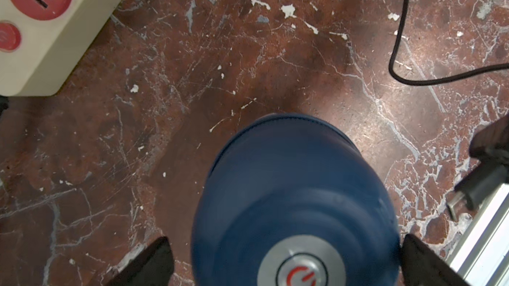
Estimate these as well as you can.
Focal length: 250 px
If the camera moved only as far as the power strip is away, would it still fall short of the round grey button at (302, 277)?
no
If the power strip got shoved away from the round grey button at (302, 277), would it move to the right from the camera's view?
no
Seen from the wrist camera, if the power strip were carried over to a box held by the gripper, which way would the power strip move, right or left?
right
Towing the power strip and the round grey button at (302, 277) away from the lens together, is the power strip the trailing one?
no
